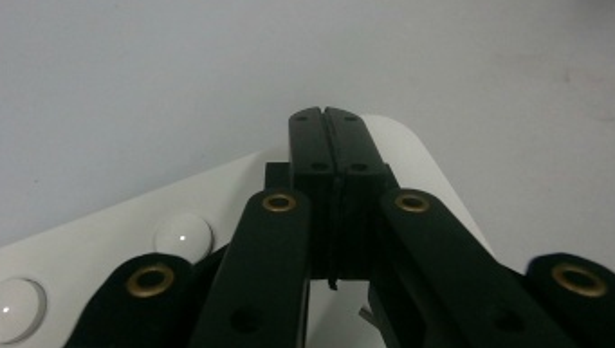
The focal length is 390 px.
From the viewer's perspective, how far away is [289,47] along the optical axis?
0.170 m

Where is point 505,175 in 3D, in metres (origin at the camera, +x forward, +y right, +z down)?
(0.151, 0.076, 0.001)

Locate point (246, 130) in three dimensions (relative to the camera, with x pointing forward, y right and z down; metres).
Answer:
(0.152, -0.024, -0.017)

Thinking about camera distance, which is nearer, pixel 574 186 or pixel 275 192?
pixel 275 192

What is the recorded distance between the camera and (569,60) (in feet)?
0.581

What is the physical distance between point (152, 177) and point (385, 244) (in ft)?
0.326

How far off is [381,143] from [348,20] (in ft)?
0.283

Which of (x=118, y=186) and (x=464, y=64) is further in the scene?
(x=464, y=64)

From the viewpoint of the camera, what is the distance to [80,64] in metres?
0.160

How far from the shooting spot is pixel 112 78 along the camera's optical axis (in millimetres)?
158

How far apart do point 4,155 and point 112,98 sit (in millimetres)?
44

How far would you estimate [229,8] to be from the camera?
0.581 ft

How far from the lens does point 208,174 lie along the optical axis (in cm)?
11.1

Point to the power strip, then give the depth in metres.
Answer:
[92,251], 0.100 metres

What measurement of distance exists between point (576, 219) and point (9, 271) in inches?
7.10

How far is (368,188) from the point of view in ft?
0.267

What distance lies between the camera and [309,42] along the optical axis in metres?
0.172

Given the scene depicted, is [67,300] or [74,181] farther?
[74,181]
